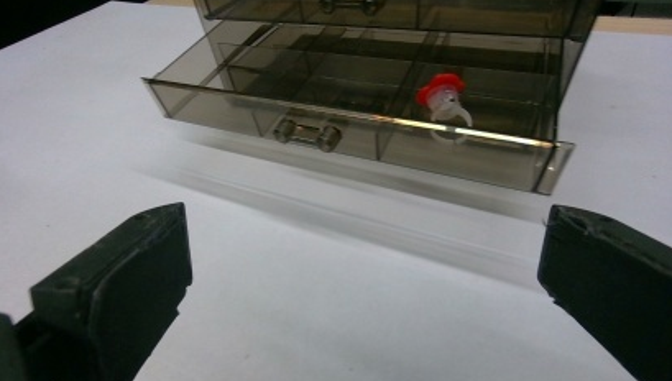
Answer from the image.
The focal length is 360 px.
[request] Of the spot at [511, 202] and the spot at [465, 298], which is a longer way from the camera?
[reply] spot at [511, 202]
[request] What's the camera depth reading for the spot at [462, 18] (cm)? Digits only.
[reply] 18.4
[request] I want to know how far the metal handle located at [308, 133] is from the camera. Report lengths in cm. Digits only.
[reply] 18.1
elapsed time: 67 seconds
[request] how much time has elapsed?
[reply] 67 seconds have elapsed.
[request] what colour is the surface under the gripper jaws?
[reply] it's white, with a slightly greyish look.
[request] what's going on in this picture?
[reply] two dark gripper jaws are over a white surface, facing a smoky see-through drawer unit with an open drawer that holds a small red and clear item.
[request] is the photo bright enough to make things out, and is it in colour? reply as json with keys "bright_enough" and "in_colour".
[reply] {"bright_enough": true, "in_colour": true}
